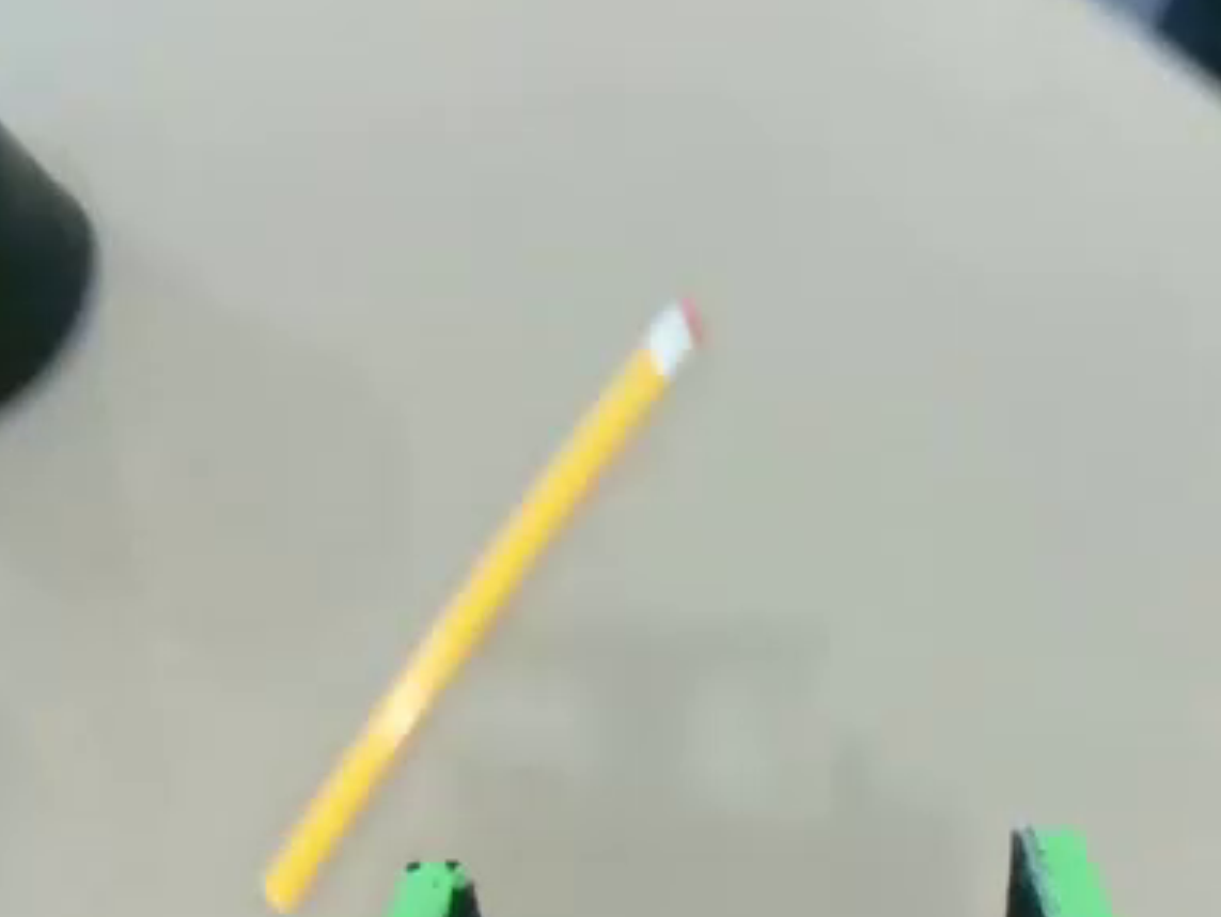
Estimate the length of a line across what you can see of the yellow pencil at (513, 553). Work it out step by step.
Actual span ≈ 18.7 cm
Opposite edges: (268, 898), (687, 311)
Apparent span = √((687 - 268)² + (898 - 311)²) = 721 px
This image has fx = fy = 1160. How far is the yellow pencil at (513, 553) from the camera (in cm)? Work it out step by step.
Depth = focal length · actual span / apparent span = 1160 · 18.7 / 721 = 30.1 cm
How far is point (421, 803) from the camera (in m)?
0.28
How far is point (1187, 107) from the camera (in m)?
0.33
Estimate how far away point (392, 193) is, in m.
0.29
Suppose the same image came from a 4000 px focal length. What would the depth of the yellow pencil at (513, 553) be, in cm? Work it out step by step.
Depth = focal length · actual span / apparent span = 4000 · 18.7 / 721 = 103.7 cm
